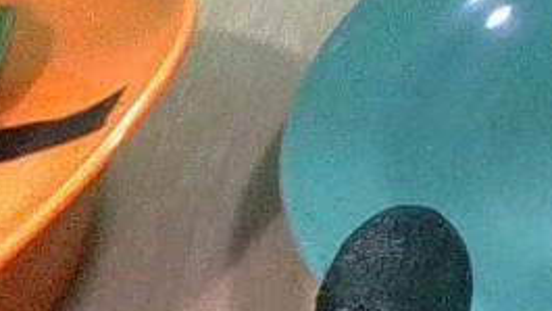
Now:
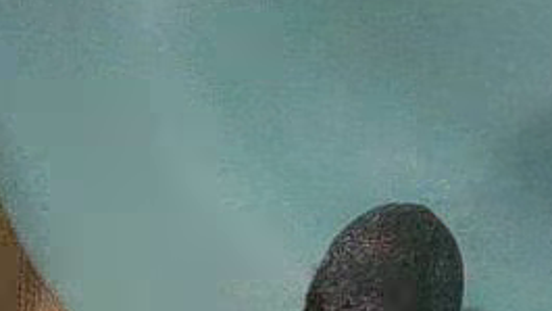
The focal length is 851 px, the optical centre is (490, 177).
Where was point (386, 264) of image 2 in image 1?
on the gripper
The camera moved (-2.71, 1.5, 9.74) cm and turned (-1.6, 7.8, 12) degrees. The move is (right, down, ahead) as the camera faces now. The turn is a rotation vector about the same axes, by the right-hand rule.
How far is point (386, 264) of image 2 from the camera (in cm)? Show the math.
In image 1: it moves with the camera, so can't triangulate
Depth ≈ 8.2 cm
